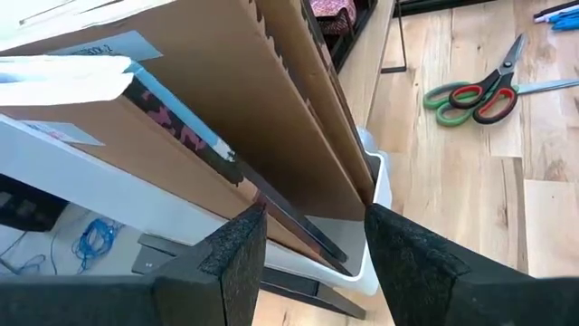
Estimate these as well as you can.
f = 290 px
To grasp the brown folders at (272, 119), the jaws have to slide left.
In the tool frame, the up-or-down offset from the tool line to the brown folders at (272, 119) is 0.031 m up.
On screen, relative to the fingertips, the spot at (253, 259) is lower.
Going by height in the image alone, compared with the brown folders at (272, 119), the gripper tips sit lower.
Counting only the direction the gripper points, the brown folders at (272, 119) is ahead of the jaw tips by 0.030 m.
